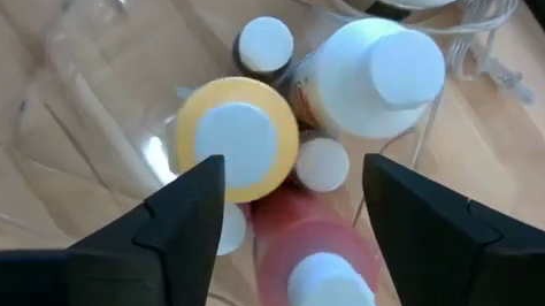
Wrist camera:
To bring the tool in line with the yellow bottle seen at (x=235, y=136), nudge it left.
